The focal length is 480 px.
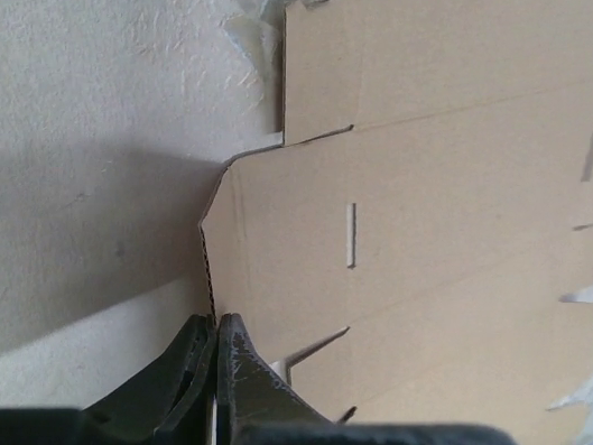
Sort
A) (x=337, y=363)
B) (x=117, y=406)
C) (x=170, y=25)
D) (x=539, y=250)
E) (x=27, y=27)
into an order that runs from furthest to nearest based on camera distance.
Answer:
1. (x=539, y=250)
2. (x=337, y=363)
3. (x=170, y=25)
4. (x=27, y=27)
5. (x=117, y=406)

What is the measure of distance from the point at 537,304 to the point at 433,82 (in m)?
0.182

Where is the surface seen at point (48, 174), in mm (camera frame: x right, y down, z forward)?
(-69, -14, 128)

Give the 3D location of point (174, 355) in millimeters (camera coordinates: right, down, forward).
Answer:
(-27, 29, 101)

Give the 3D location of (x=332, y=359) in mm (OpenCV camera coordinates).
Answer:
(16, 63, 224)

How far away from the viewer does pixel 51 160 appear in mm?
128

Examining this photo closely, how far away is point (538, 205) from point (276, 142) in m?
0.182

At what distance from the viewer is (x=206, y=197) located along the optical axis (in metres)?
0.162

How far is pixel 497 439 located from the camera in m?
0.034

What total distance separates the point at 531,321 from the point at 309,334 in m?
0.184

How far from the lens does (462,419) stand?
30.9 centimetres

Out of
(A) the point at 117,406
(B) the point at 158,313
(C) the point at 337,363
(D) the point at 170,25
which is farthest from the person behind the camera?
(C) the point at 337,363

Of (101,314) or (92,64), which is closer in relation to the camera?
(92,64)

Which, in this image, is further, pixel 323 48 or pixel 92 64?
pixel 323 48

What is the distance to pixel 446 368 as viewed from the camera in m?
0.283

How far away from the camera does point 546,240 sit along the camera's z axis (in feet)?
0.993

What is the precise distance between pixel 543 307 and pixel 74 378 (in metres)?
0.292

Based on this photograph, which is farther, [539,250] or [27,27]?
[539,250]

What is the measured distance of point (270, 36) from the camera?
0.161 m

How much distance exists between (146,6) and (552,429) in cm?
44.2

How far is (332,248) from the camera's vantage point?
205mm

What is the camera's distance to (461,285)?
267mm

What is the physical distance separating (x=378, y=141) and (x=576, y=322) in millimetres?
255
